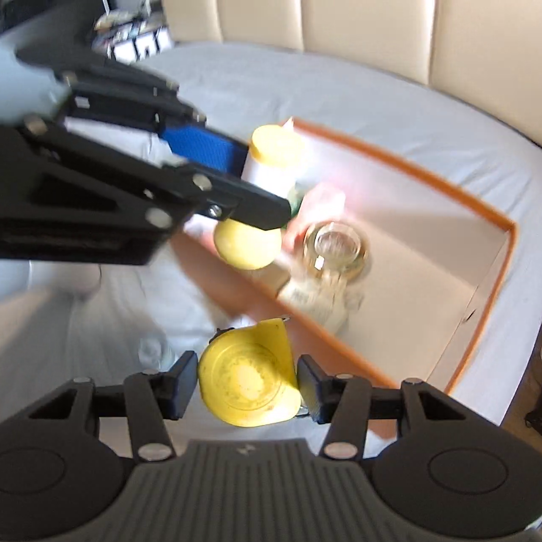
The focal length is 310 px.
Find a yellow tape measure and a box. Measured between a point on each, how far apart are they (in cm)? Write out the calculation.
Yellow tape measure: at (250, 381), depth ≈ 12.3 cm
Box: at (478, 203), depth ≈ 24.8 cm
Difference across the image ≈ 26.4 cm
Depth difference = 24.8 − 12.3 = 12.5 cm
Total distance = √(difference across the image² + depth difference²) = √(26.4² + 12.5²) = 29.2 cm
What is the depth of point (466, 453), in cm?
4.7
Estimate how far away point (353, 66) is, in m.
0.785
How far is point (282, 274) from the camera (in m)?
0.332
